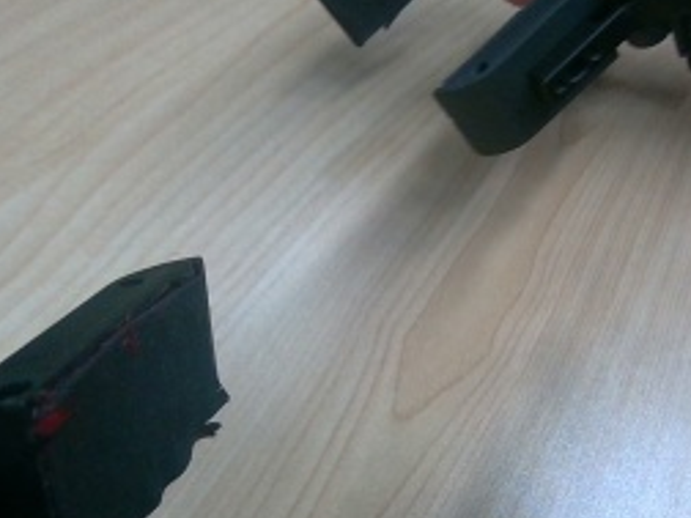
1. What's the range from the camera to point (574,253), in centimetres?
That's 18.5 cm.
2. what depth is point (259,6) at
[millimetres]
Estimated at 258 mm.
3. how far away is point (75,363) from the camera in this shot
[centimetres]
Roughly 6.8 cm from the viewpoint.
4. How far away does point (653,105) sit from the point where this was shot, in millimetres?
The depth is 236 mm.
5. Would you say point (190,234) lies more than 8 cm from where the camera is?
yes
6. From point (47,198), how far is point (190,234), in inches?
It's about 1.7 in.
